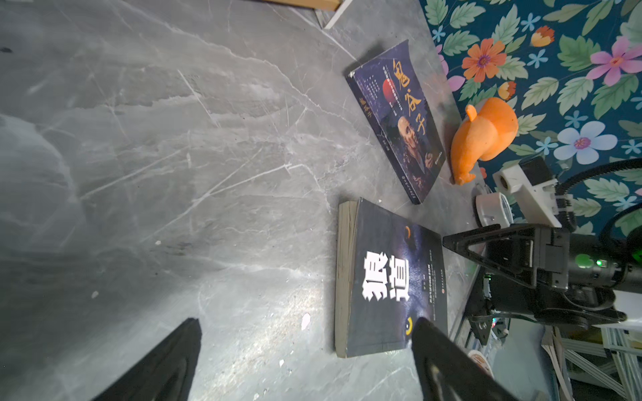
Suppose the image is rotated 180 degrees. Which of the orange plush toy or the book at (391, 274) would end up nearer the bottom edge?
A. the book B. the orange plush toy
B
If this photo were turned upside down, which would then appear lower in it: the book or the orange plush toy?
A. the orange plush toy B. the book
A
Which of the orange plush toy or the book would a ball rolled straight from the camera at constant speed take longer to hit, if aimed at each in turn?
A. the orange plush toy B. the book
A
